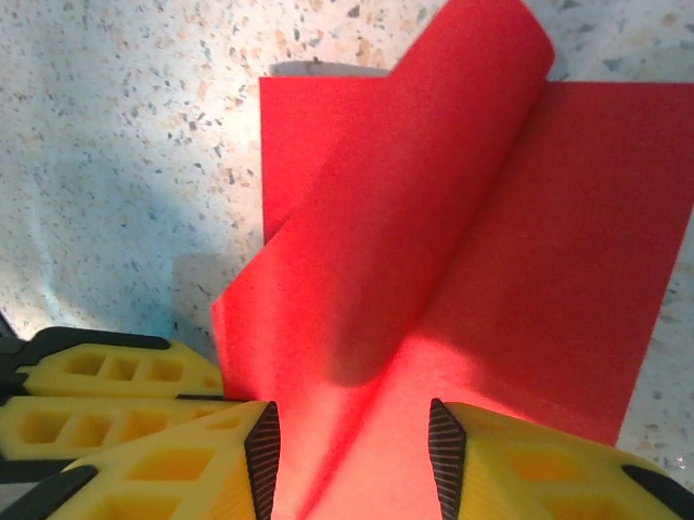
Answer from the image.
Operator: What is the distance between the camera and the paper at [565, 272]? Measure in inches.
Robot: 3.3in
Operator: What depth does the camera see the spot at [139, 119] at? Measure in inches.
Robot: 5.6in
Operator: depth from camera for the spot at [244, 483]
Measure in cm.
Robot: 6.7cm
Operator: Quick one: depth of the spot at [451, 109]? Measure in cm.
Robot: 6.9cm
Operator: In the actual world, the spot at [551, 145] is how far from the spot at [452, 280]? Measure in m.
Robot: 0.031m
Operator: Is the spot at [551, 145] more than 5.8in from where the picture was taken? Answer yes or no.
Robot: No
